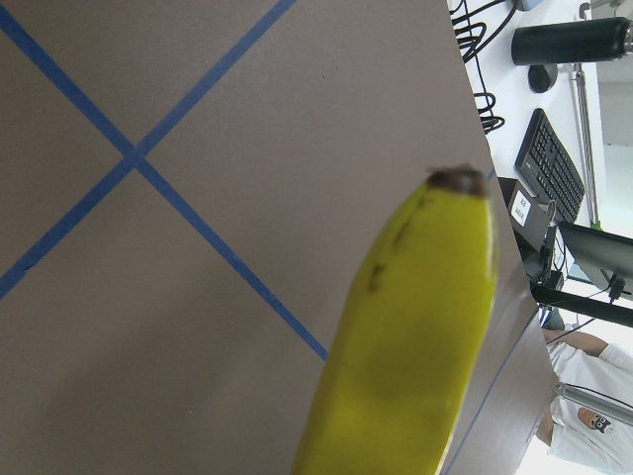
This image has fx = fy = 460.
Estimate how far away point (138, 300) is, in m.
0.36
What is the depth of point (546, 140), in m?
1.05
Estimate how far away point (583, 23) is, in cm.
80.8
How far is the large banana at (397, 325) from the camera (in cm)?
11.8
